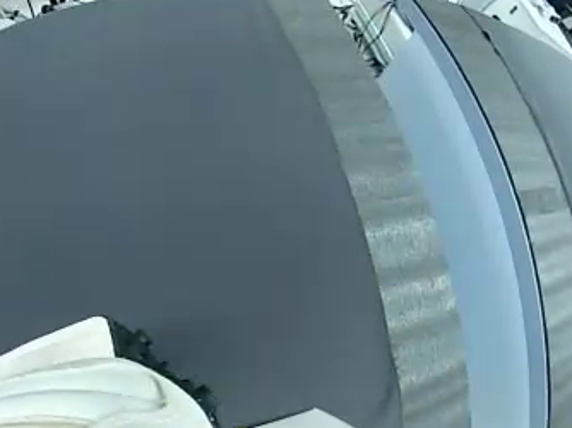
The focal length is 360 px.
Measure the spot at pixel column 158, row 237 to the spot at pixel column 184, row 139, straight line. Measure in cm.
Just about 12.9 cm.

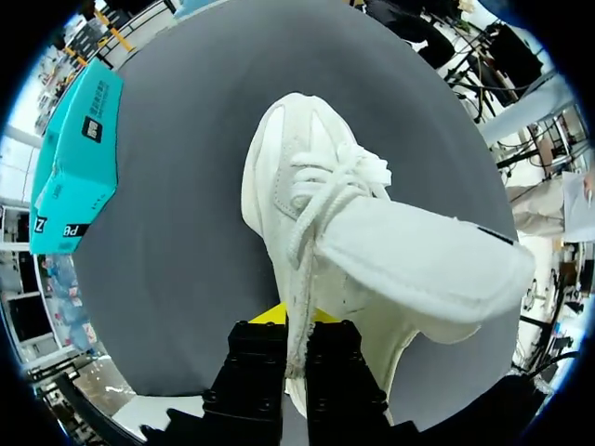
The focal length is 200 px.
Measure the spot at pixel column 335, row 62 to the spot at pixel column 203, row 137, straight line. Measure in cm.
Just about 25.0 cm.

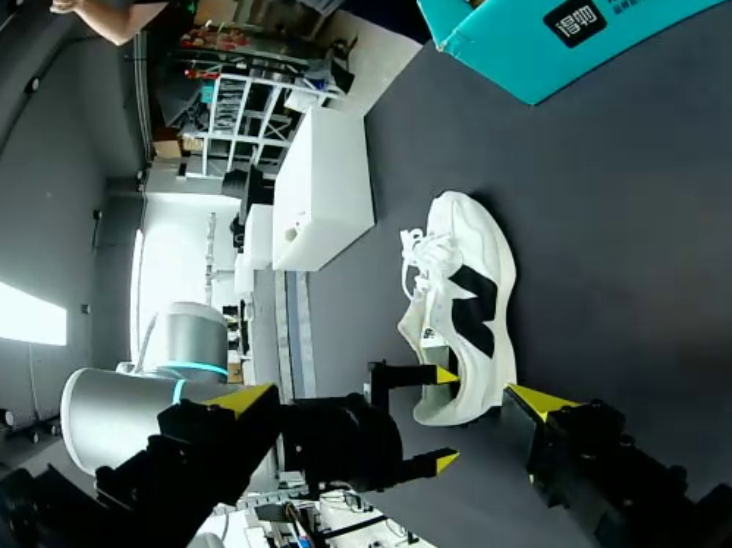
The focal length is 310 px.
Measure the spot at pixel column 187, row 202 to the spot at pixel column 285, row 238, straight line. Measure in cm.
Just about 466.3 cm.

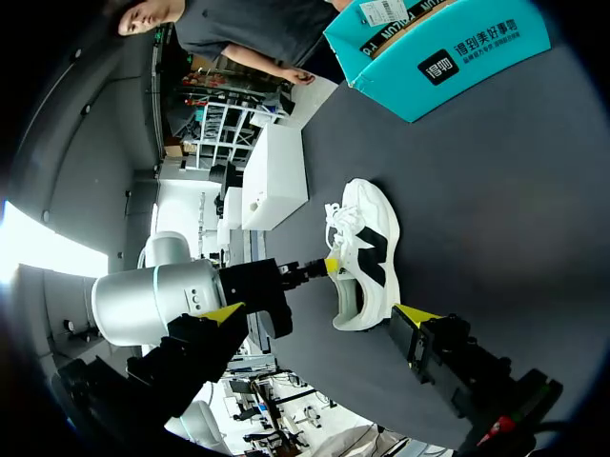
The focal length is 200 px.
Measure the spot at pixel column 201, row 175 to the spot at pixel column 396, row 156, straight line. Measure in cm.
Just about 519.8 cm.

